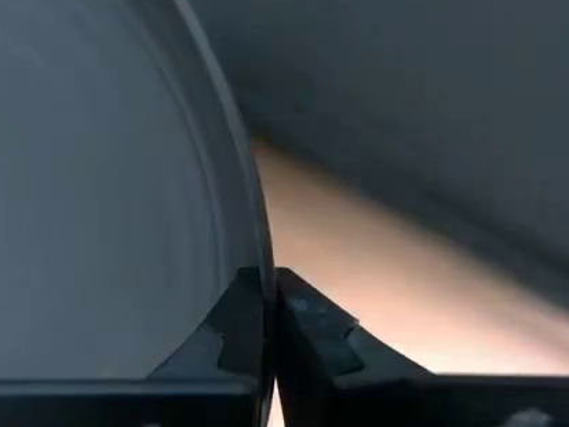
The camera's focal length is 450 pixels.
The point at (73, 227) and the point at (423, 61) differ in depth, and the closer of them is the point at (73, 227).
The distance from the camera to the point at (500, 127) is 188 millimeters.
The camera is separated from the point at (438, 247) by 194 millimeters.
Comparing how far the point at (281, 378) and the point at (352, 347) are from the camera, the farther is the point at (281, 378).
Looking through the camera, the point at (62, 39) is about 120 millimeters away.
